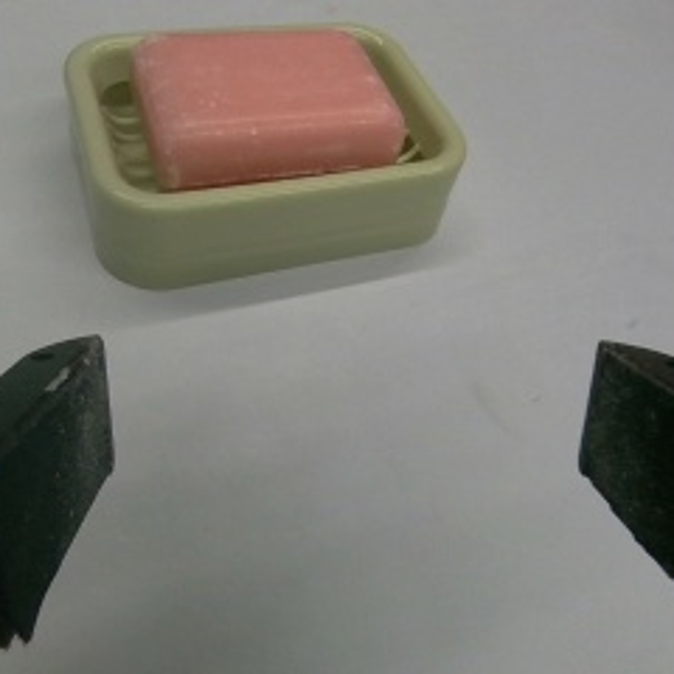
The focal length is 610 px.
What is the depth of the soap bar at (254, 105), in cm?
18.5
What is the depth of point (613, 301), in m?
0.217
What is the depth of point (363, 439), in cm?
17.3
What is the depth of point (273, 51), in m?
0.190
